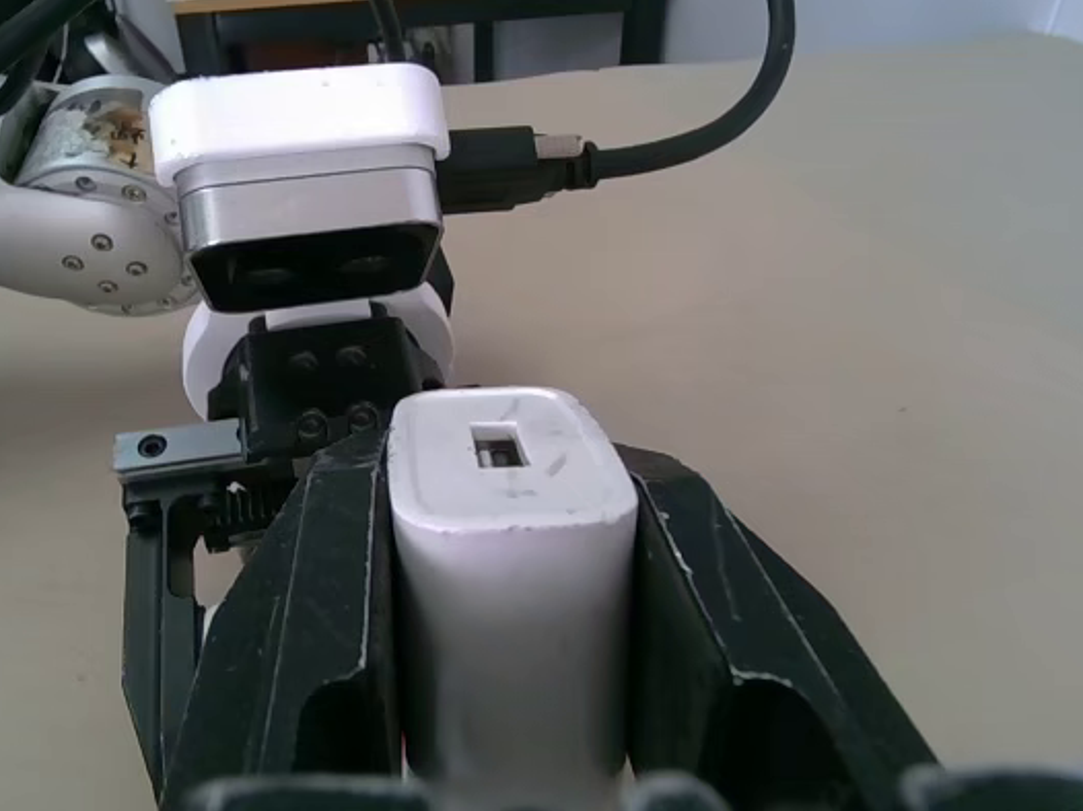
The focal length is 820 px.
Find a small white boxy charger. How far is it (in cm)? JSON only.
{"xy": [513, 536], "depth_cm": 6.8}
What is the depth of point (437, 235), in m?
0.136
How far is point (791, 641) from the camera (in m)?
0.061
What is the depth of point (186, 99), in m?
0.119
